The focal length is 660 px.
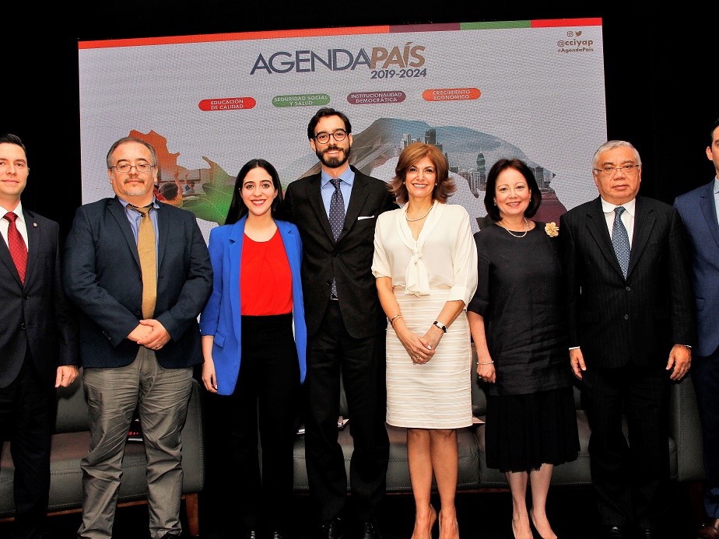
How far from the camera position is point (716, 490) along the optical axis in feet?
9.79

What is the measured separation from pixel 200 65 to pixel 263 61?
483mm

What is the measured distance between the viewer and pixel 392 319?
2.89 m

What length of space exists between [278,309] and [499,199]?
3.69ft

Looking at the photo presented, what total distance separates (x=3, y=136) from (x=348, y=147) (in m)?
1.59

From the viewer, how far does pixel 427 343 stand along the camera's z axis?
281 centimetres

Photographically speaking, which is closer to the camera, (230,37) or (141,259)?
(141,259)

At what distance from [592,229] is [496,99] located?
2.17 meters

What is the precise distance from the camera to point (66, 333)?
2.93 m

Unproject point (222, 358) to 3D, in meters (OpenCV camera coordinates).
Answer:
(-0.62, 0.41, 3.00)

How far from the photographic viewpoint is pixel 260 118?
16.4 feet

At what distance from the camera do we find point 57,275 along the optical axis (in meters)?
2.98

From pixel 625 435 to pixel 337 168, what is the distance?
192 centimetres

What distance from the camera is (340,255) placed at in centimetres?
305

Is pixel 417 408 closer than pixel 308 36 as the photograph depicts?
Yes

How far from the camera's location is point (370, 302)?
3019mm

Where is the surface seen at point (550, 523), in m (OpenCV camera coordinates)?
(0.96, 1.27, 3.28)

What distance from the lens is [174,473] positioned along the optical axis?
118 inches

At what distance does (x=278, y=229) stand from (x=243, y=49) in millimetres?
2420

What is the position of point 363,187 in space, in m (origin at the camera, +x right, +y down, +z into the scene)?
(0.02, -0.40, 3.18)

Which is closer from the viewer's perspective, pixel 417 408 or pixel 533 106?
pixel 417 408
